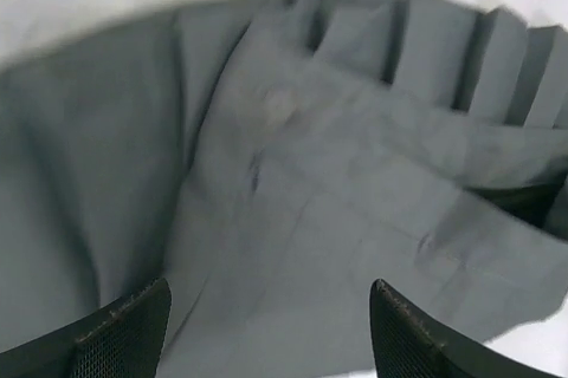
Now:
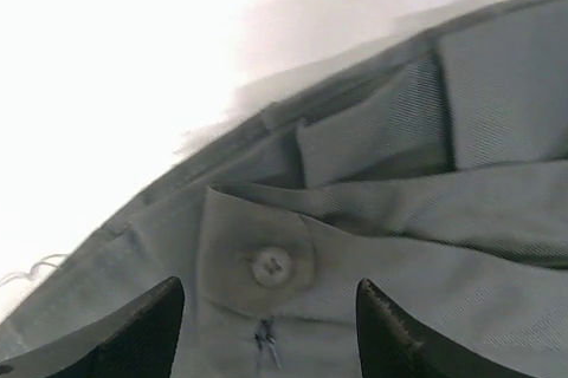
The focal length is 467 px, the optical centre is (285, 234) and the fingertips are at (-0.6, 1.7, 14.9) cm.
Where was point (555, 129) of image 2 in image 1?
[439, 88]
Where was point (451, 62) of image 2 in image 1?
[408, 15]
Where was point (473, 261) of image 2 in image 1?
[391, 155]
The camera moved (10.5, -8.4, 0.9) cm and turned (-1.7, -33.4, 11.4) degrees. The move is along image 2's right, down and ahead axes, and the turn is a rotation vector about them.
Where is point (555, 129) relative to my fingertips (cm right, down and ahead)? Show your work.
Match in image 1: (439, 88)
Lens distortion: small
With the camera's turn undone = (439, 88) rotated by (1.7, 33.4, -11.4) degrees = (815, -83)
Shift in x = 815 - 555 = 260 px
Pixels from centre = 815 - 285 = 530 px
Depth = (focal length × move right - pixels from centre × move ahead) / shift = (467 × 10.5 - 530 × 0.9) / 260 = (4903.5 - 477) / 260 = 4426.5 / 260 = 17.0 cm
Right of the camera ≈ 10.0 cm
Down from the camera ≈ -3.9 cm
Offset = (right, down, depth) - fingertips = (10.0, -3.9, 17.0) - (-0.6, 1.7, 14.9) = (10.6, -5.6, 2.1) cm
If I closed now, would that point be between the fingertips? no
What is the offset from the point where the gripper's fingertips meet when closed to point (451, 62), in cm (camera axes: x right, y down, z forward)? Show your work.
Match in image 1: (408, 15)
Lens distortion: small
With the camera's turn undone = (408, 15) rotated by (1.7, 33.4, -11.4) degrees = (728, -158)
Shift in x = 728 - 451 = 277 px
Pixels from centre = 728 - 285 = 443 px
Depth = (focal length × move right - pixels from centre × move ahead) / shift = (467 × 10.5 - 443 × 0.9) / 277 = (4903.5 - 398.7) / 277 = 4504.8 / 277 = 16.3 cm
Right of the camera = (x - centre x) × depth / focal length = (451 - 285) × 16.3 / 467 = 5.8 cm
Down from the camera = (y - centre y) × depth / focal length = (62 - 234) × 16.3 / 467 = -6.0 cm
Offset = (right, down, depth) - fingertips = (5.8, -6.0, 16.3) - (-0.6, 1.7, 14.9) = (6.4, -7.7, 1.4) cm
If I closed now, would that point be between the fingertips? no
